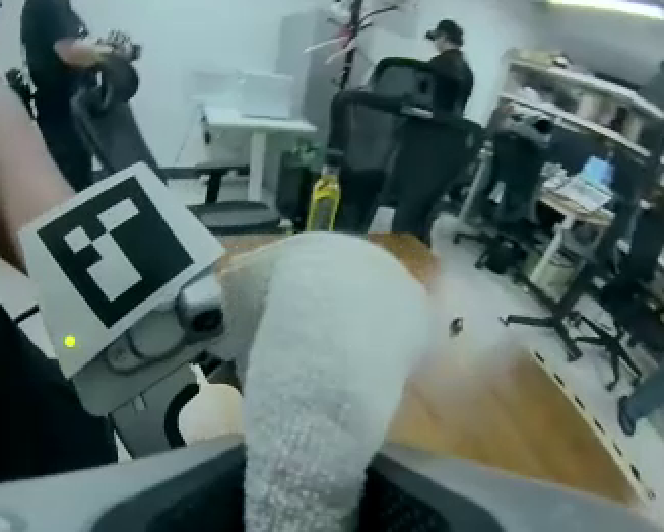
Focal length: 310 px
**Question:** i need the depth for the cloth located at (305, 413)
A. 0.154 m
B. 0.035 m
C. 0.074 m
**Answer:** C

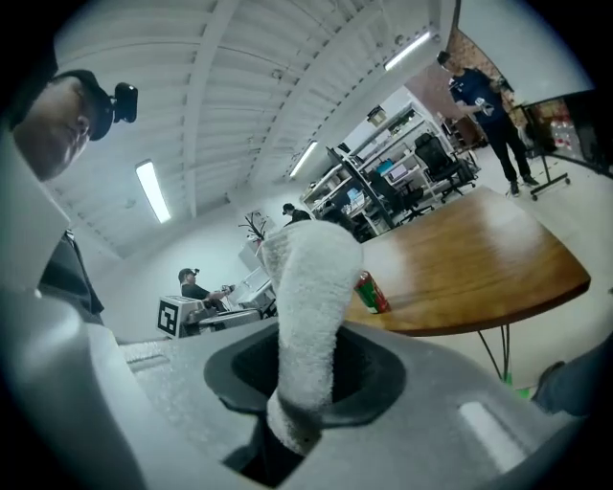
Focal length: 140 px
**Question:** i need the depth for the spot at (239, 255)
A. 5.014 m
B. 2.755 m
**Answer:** B

